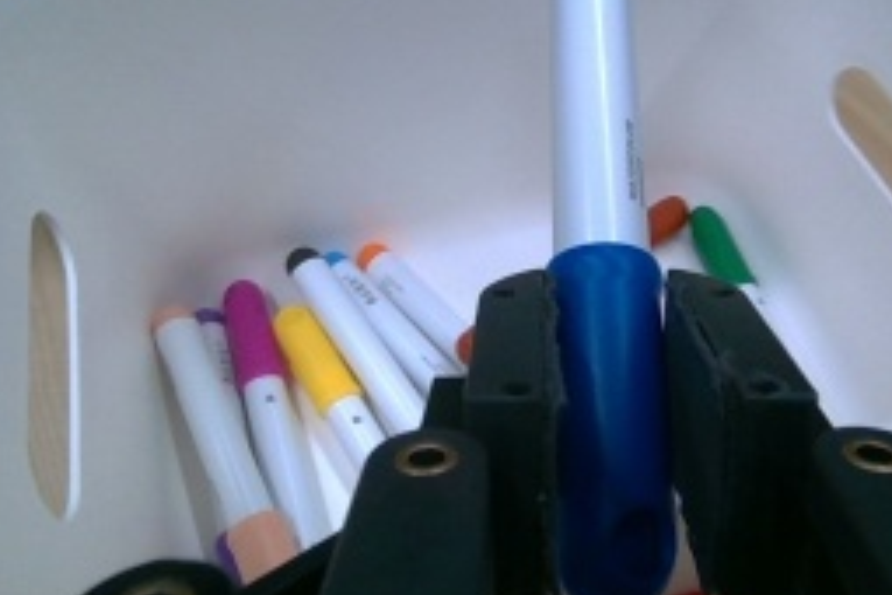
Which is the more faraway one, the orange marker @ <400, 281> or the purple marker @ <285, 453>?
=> The orange marker.
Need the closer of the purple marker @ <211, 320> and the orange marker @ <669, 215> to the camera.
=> The purple marker.
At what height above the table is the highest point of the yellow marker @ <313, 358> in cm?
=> 2.5 cm.
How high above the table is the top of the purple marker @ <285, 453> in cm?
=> 2.7 cm.
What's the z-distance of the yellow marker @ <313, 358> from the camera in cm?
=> 26.9 cm.
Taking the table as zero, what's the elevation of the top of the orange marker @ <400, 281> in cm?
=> 2.0 cm.
